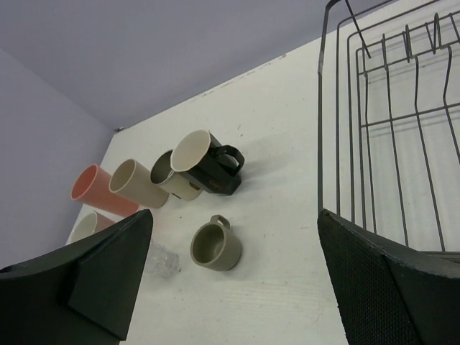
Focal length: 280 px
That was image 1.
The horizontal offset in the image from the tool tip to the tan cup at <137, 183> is 19cm left.
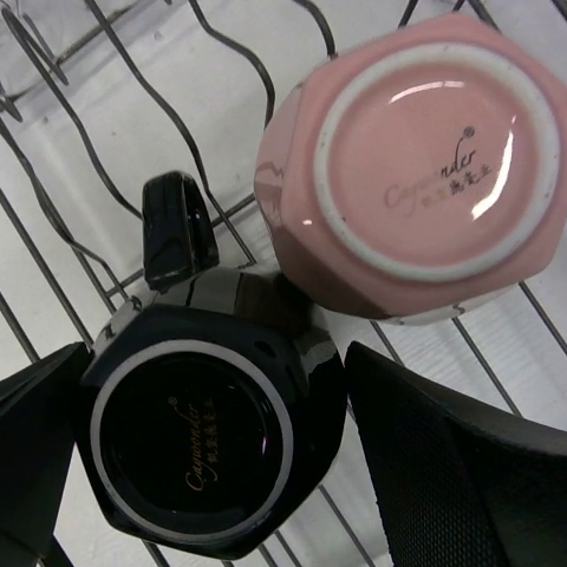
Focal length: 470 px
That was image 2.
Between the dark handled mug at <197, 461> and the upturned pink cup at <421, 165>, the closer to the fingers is the dark handled mug.
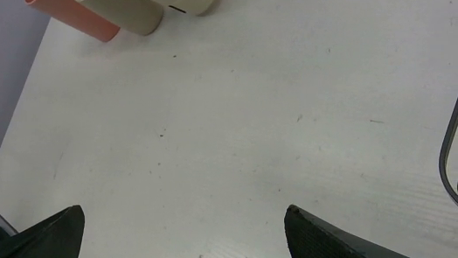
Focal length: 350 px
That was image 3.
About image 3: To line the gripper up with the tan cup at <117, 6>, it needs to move 8cm left.
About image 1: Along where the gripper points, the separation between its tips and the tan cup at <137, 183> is 25cm.
